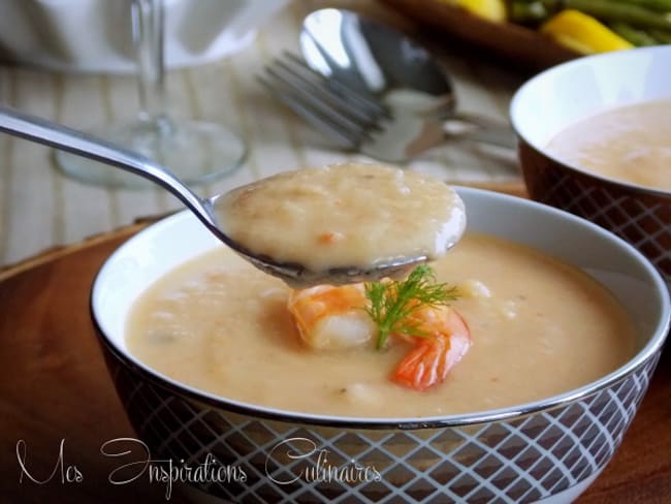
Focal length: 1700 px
Query: I'm curious how wide the green herb garnish at [405, 302] is. Give it in cm. Tell me briefly.
Result: About 1.9 centimeters.
Query: I'm curious how wide the metal spoon at [394, 83] is. Give it in cm. Tell me briefly.
Result: About 4.6 centimeters.
Query: I'm curious how wide the cooked shrimp at [331, 316] is. Give it in cm. Tell me briefly.
Result: About 1.5 centimeters.
Query: I'm curious how wide the fork at [371, 115] is. Give it in cm. Tell me briefly.
Result: About 2.1 centimeters.
Query: How far back from the lens is the metal spoon at [394, 83], in cm? Answer in a sentence.
Result: Its depth is about 65.1 centimeters.
